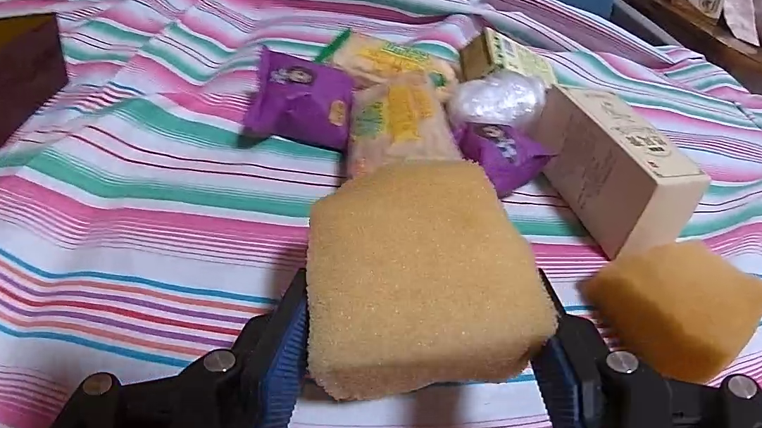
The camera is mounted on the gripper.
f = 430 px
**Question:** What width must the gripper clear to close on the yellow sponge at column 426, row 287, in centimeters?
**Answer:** Approx. 5.5 cm.

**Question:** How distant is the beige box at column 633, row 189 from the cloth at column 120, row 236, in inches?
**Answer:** Approx. 9.1 in.

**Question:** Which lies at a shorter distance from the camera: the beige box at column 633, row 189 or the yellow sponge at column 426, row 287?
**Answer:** The yellow sponge.

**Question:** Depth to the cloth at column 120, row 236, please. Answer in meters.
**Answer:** Approx. 0.146 m.

